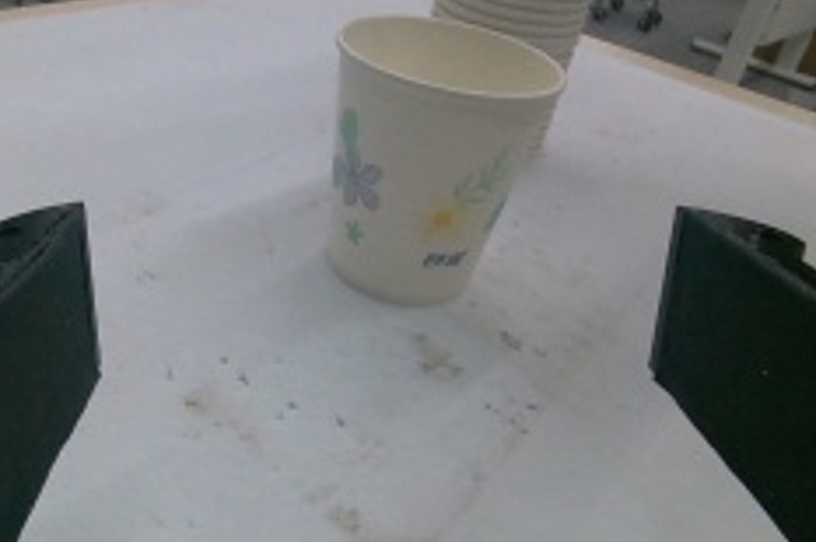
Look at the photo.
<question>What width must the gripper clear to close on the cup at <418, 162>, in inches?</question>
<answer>Roughly 2.3in.</answer>
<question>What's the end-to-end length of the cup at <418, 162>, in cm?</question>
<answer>Roughly 9.9cm.</answer>
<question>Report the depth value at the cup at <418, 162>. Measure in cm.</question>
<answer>Roughly 22.5cm.</answer>
